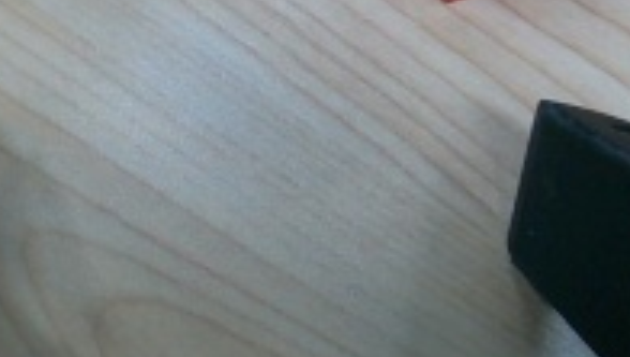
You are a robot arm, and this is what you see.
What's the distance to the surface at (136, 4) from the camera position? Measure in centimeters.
Around 11.5 cm.
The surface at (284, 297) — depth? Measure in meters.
The surface at (284, 297) sits about 0.101 m away.
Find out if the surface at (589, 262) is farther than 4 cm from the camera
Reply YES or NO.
YES
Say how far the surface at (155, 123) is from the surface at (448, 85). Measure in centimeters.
Estimated: 4.8 cm.
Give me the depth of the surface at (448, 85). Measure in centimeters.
The depth is 12.0 cm.
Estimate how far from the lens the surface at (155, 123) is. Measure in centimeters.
About 10.7 cm from the camera.
